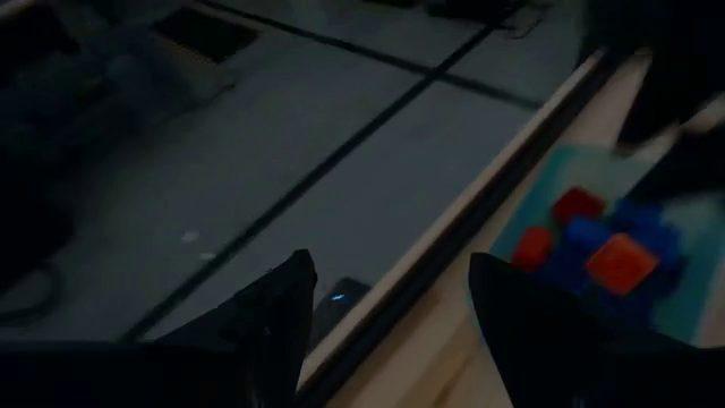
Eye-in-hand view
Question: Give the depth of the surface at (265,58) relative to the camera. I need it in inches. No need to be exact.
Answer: 100

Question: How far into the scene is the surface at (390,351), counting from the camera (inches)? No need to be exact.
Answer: 12

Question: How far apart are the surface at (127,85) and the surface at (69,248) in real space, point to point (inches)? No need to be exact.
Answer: 57

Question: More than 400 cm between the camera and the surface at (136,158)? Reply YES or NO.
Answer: NO.

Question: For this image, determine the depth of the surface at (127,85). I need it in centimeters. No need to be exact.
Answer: 268

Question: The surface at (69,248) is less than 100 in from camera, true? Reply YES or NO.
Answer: YES.

